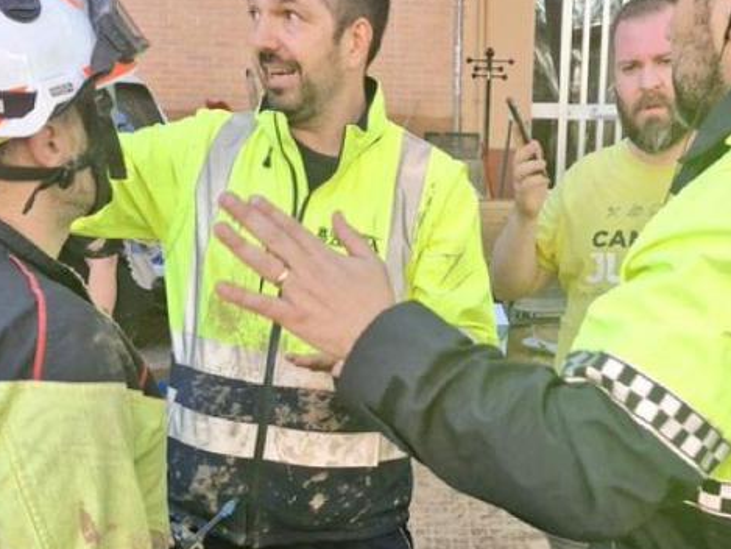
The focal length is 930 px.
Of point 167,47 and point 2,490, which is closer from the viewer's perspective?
point 2,490

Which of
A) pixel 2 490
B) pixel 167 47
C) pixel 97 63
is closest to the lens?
pixel 2 490

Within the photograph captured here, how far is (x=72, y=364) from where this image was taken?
1.40 m

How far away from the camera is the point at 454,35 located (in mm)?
10505

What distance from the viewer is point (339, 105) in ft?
7.60

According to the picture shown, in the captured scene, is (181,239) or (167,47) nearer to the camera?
(181,239)

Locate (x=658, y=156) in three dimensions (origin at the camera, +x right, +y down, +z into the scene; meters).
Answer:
(0.88, -0.35, 2.72)

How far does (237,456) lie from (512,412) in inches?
47.3

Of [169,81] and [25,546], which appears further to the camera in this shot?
[169,81]

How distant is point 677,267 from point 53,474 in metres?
0.90

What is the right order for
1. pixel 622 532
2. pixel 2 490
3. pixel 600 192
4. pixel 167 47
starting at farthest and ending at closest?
pixel 167 47, pixel 600 192, pixel 2 490, pixel 622 532

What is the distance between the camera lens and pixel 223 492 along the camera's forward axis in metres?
2.19

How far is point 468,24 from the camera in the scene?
1046 centimetres

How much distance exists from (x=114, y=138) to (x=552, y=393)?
1017 mm

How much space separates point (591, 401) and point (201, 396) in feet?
4.32

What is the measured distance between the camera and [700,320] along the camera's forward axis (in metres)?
1.06

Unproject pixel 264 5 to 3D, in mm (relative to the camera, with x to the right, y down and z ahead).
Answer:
(-237, -642, 2256)

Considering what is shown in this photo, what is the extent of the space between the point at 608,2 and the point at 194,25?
4729mm

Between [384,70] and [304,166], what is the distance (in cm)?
854

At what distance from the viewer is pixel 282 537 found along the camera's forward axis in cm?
217

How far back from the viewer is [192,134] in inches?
94.1

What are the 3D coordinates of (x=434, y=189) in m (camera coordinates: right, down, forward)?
(0.17, -0.21, 2.29)

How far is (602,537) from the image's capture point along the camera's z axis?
3.60 ft
